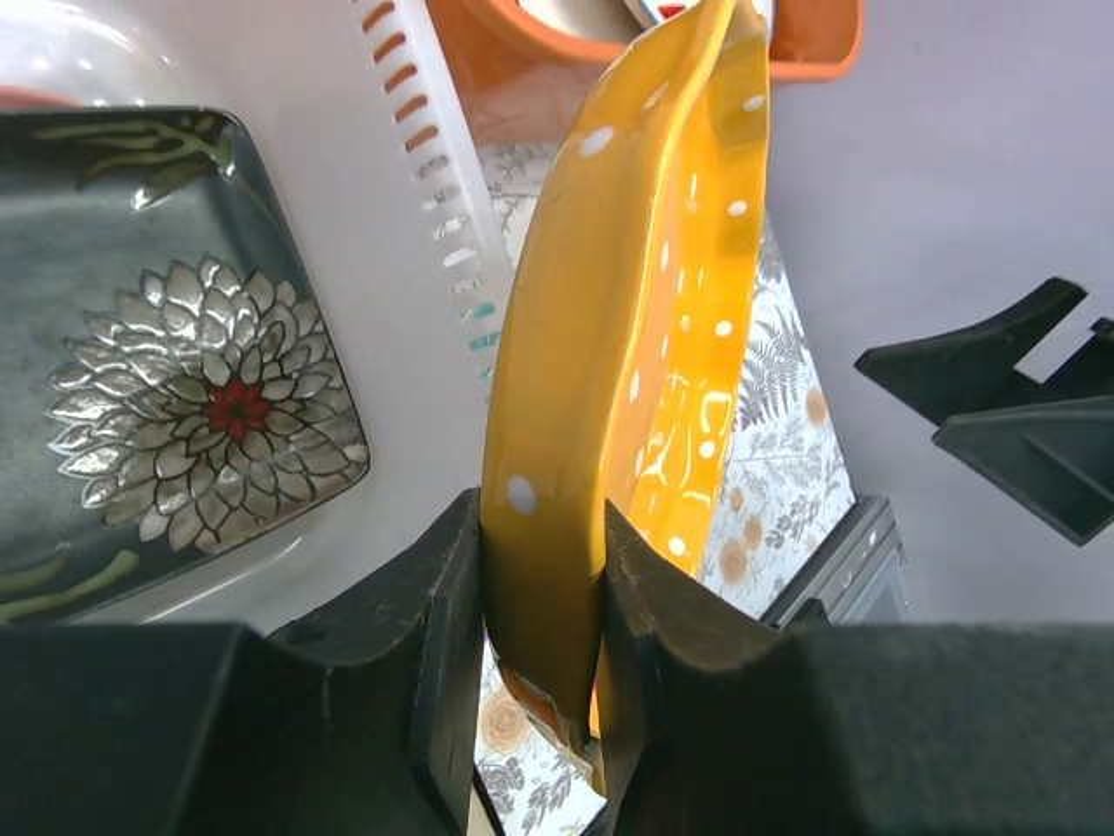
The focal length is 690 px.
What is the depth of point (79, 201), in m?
0.288
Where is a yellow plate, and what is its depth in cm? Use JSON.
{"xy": [629, 314], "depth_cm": 9.8}
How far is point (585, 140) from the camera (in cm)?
11.3
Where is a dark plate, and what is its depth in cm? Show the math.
Location: (180, 417)
Edge pixels: (184, 110), (184, 570)
Apparent span = 570 - 110 = 460 px
Actual span: about 20.7 cm
Depth = focal length * actual span / apparent span = 690 * 20.7 / 460 = 31.1 cm
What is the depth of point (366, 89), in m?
0.270
